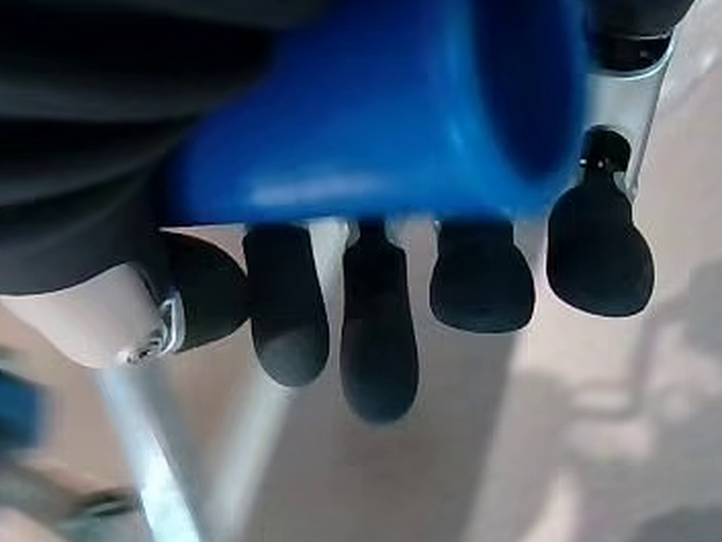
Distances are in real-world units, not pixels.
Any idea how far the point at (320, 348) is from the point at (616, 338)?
17.9 inches.
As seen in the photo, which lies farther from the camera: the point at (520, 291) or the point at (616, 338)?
The point at (616, 338).
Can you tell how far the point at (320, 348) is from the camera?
4.9 inches.
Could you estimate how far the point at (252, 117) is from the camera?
2.9 inches.
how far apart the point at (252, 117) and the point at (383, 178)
0.6 inches.
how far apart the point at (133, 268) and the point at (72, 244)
0.5 inches.
